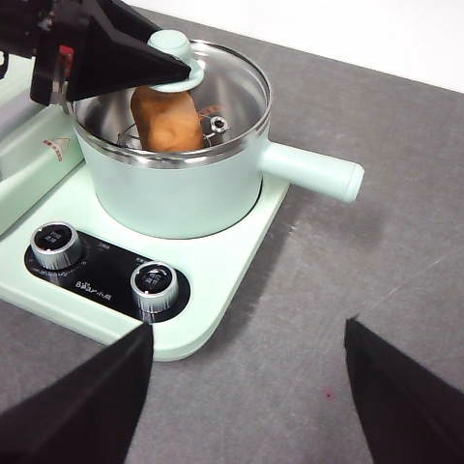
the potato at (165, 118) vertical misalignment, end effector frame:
30 mm up
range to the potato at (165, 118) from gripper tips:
260 mm
